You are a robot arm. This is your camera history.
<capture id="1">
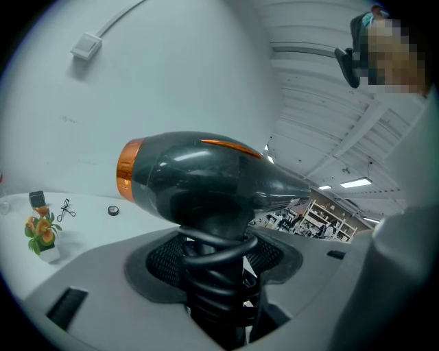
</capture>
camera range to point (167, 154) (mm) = 62
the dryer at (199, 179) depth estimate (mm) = 64
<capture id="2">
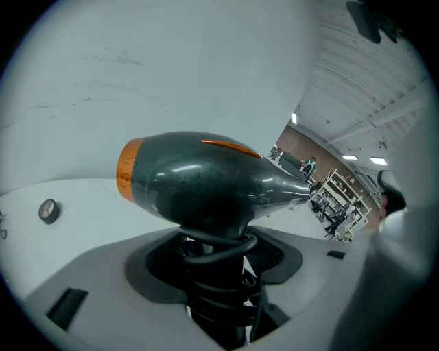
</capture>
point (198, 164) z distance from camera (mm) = 77
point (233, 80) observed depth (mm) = 288
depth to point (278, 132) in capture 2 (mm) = 1029
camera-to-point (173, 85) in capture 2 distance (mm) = 197
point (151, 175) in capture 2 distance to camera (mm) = 71
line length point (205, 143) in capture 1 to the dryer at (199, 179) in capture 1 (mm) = 26
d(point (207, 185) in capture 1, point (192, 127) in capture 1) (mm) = 609
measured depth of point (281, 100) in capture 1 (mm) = 1309
